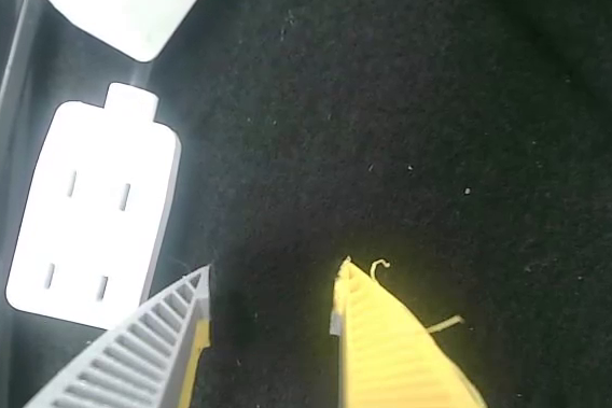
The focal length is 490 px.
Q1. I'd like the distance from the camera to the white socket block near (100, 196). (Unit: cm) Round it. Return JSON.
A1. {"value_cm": 11}

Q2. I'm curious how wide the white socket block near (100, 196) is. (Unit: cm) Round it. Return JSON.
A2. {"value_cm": 3}

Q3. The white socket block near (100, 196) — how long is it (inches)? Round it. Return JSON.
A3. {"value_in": 2}

